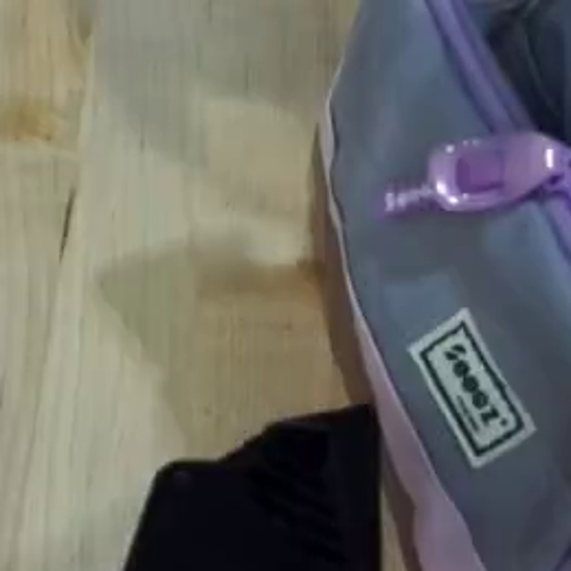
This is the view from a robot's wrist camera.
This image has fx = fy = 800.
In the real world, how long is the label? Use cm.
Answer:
4.0 centimetres
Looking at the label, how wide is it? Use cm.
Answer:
2.0 centimetres
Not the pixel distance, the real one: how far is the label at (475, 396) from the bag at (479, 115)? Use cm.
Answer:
7.3 centimetres
